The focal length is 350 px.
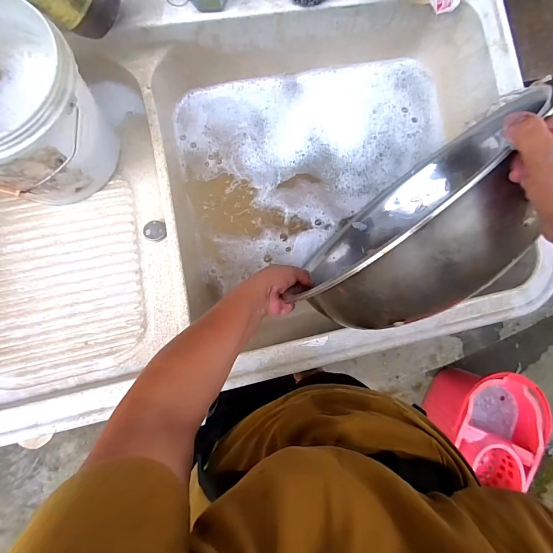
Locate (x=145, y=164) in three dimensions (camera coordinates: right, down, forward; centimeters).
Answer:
(-21.9, -19.3, 59.1)

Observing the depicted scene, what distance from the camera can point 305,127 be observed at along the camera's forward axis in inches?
25.70

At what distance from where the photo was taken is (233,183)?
659 millimetres

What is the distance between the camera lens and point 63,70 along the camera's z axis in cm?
40.1

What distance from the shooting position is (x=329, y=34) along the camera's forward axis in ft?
1.819

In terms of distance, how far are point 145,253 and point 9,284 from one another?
0.636 ft

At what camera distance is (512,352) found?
138.6 centimetres

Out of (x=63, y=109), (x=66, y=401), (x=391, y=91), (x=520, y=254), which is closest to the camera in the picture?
(x=520, y=254)

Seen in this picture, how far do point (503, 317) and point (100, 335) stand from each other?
0.594 m

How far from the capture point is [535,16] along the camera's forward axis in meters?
1.128

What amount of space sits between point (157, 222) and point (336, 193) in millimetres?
330

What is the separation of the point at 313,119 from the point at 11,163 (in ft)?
1.576

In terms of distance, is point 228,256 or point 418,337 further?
point 228,256

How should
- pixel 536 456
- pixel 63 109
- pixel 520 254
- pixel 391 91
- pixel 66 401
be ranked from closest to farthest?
pixel 520 254, pixel 63 109, pixel 66 401, pixel 391 91, pixel 536 456

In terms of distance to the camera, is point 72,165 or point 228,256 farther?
point 228,256

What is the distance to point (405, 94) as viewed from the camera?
0.656 metres

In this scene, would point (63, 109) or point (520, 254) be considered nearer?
point (520, 254)

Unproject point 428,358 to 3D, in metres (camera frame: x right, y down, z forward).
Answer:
(0.558, 0.293, 1.245)

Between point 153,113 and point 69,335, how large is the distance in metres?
0.356

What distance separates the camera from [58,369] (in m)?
0.513

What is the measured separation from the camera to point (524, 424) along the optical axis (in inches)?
44.06

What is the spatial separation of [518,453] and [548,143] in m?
1.233

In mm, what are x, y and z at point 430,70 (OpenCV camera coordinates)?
(301, -401, 630)
